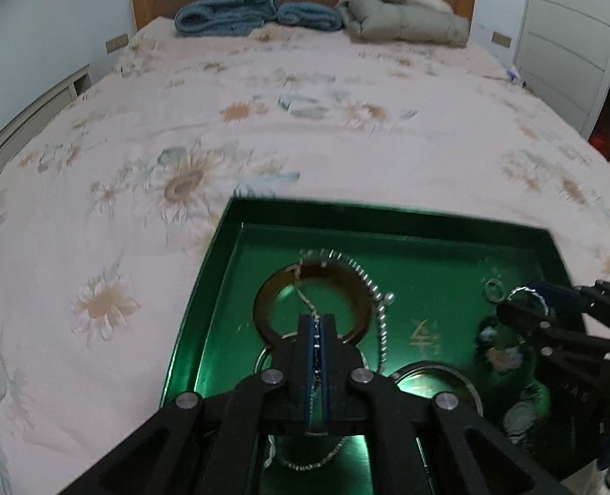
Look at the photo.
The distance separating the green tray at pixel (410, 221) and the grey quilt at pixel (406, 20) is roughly 0.993 m.
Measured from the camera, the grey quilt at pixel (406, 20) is 0.699 m away.
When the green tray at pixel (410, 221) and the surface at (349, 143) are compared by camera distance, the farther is the surface at (349, 143).
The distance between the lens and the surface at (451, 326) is 0.171 m.
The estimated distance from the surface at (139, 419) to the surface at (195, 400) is 0.124 m.
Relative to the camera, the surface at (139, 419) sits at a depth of 0.130 m.
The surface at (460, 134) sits 0.348 m from the camera.
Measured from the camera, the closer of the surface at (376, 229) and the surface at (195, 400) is the surface at (195, 400).
